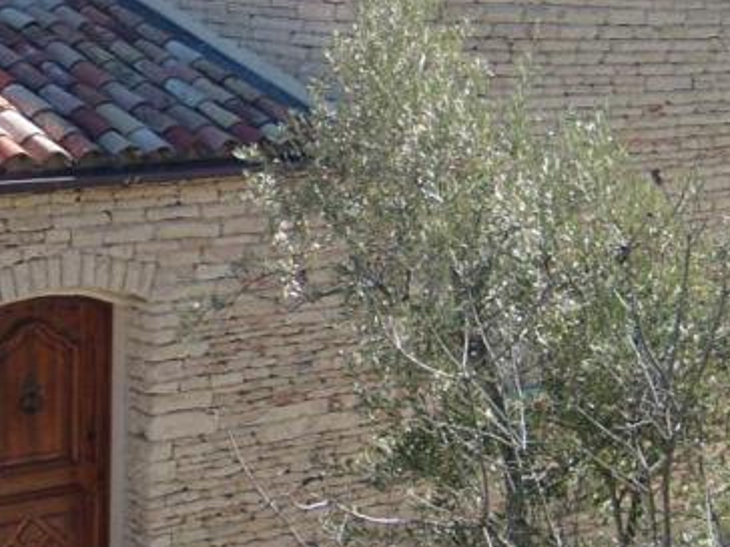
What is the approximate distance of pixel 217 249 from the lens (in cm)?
853

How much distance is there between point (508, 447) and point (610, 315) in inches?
24.9

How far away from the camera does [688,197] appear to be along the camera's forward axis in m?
6.74

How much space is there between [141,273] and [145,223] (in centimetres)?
27

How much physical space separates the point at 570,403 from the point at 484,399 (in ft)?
1.24

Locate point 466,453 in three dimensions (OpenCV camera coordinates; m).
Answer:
(0.38, 0.69, 5.99)

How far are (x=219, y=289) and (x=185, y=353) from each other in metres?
0.40

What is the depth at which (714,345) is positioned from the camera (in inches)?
232

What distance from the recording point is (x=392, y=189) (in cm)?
626

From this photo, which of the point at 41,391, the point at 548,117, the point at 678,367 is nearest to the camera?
the point at 678,367

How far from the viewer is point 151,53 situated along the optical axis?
9359 mm

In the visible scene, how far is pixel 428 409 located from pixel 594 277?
0.90 m

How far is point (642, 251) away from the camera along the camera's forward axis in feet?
20.4

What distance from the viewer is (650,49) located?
1064cm

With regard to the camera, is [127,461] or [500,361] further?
[127,461]

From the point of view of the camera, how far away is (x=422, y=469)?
20.9 feet

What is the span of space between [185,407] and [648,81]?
419 centimetres

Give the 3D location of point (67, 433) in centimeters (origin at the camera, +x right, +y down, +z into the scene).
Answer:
(-169, 91, 870)

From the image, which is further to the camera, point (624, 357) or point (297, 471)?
point (297, 471)

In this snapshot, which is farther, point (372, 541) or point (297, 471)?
point (297, 471)

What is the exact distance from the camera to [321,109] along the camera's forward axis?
22.7 feet

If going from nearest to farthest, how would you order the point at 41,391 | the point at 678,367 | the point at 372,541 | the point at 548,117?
the point at 678,367, the point at 372,541, the point at 41,391, the point at 548,117

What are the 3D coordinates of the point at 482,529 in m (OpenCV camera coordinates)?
(0.43, 0.95, 5.80)
